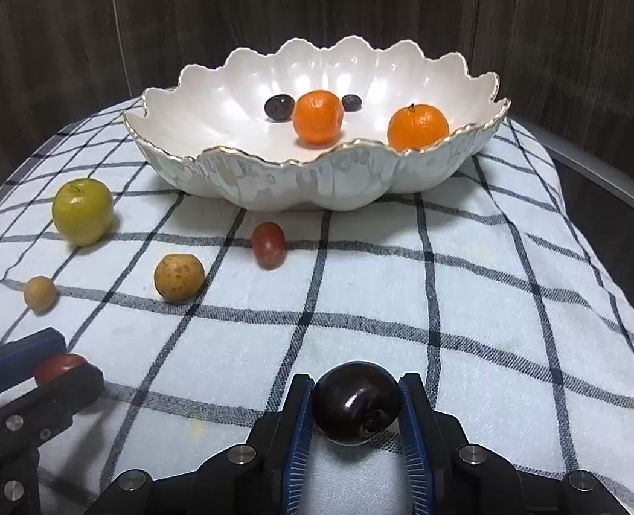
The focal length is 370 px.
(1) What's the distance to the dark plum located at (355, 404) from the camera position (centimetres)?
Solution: 10.1 cm
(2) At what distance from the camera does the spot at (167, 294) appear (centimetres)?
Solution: 18.1 cm
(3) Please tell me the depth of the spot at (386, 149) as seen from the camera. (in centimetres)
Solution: 16.1 cm
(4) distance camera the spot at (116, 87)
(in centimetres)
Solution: 55.3 cm
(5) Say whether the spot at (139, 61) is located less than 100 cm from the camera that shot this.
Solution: yes
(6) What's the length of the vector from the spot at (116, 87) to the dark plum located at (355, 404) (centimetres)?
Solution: 68.7 cm
